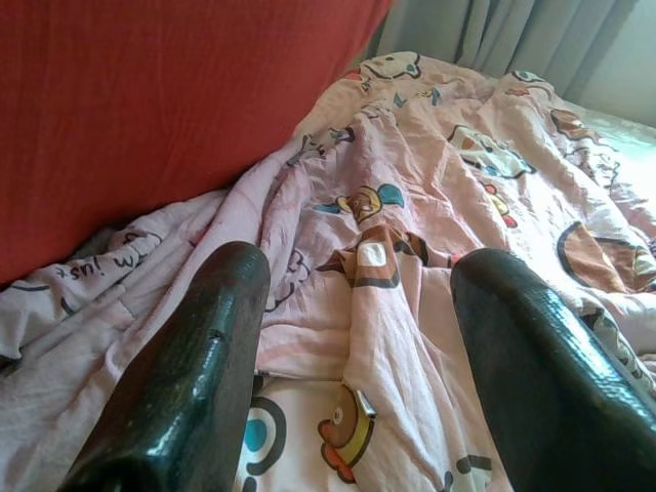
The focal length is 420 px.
the point at x=565, y=147 to the point at x=71, y=431 dist (cm): 106
depth at the point at x=269, y=408 (cm): 35
Distance (the point at x=476, y=130, the point at x=530, y=360) (cm): 101
measured depth of the point at x=476, y=130 (cm): 98
farther of the point at x=359, y=79 and the point at x=71, y=431: point at x=359, y=79
farther item, the point at x=565, y=147 vs the point at x=110, y=305: point at x=565, y=147
measured depth of the point at x=530, y=360 (cm): 7
